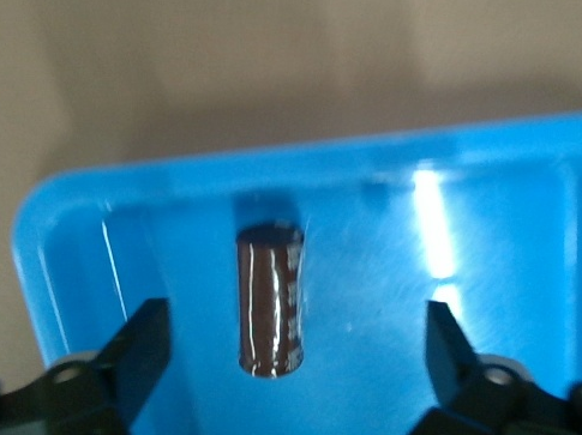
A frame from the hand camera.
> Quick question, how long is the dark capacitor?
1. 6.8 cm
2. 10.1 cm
1
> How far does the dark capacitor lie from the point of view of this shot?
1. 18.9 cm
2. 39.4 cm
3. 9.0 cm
1
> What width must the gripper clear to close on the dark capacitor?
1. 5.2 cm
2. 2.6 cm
2
